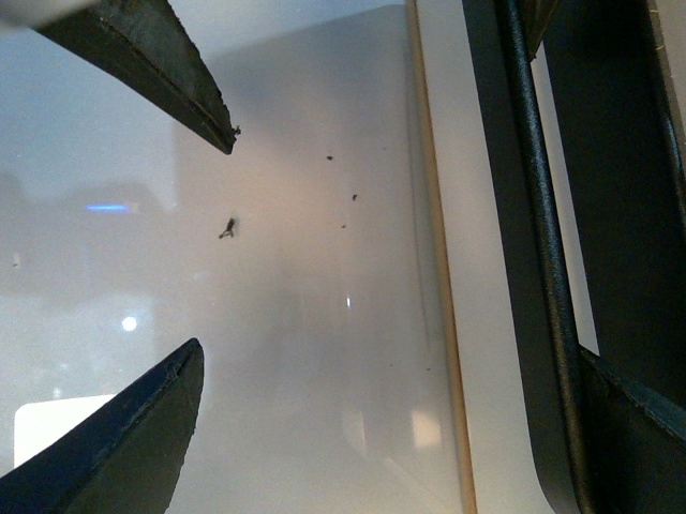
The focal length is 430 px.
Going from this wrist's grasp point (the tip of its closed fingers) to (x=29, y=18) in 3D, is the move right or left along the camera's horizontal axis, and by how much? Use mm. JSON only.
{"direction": "left", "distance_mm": 63}

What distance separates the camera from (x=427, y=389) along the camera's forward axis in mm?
253

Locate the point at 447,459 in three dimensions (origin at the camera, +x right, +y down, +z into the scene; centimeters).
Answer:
(6.2, 11.8, 25.1)

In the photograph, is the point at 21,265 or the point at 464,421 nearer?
the point at 21,265

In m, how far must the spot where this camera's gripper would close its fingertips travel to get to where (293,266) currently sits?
0.15

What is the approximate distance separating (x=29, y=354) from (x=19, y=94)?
0.13 meters

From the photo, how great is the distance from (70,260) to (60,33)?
0.17 metres

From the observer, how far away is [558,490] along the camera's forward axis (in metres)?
0.09

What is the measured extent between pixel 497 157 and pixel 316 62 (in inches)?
7.71

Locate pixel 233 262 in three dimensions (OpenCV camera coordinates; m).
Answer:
(-0.060, 0.001, 0.234)

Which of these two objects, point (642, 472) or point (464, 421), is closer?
point (642, 472)

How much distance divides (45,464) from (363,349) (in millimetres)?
193

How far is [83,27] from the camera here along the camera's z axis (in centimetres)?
7.8

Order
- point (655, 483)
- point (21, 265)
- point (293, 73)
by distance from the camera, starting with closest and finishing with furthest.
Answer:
point (655, 483) < point (21, 265) < point (293, 73)

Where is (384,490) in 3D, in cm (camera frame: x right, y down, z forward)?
(2.3, 13.0, 24.1)

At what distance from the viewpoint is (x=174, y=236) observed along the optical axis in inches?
8.97

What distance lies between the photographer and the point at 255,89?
248 mm

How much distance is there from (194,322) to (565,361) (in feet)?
0.62

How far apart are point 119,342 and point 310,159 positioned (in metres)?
0.14

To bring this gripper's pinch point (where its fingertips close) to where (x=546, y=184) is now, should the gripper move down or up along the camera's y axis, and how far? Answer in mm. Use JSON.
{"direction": "up", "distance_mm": 38}

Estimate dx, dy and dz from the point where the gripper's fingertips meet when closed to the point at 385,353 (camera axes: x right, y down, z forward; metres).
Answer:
(0.017, 0.031, 0.149)

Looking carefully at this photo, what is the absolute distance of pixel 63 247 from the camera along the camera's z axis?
21.4cm

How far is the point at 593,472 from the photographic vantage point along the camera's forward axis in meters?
0.08

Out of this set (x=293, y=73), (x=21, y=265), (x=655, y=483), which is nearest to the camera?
(x=655, y=483)

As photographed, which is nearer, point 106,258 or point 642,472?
point 642,472

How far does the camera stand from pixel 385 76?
270 millimetres

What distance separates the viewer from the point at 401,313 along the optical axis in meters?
0.26
